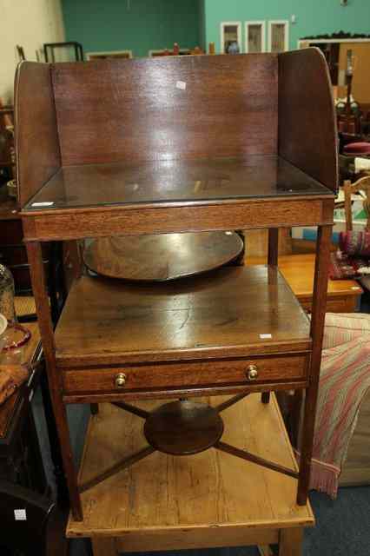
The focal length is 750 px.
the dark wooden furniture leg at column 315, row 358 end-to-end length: 2.0 feet
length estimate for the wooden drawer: 1.8 feet
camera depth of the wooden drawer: 5.5 feet
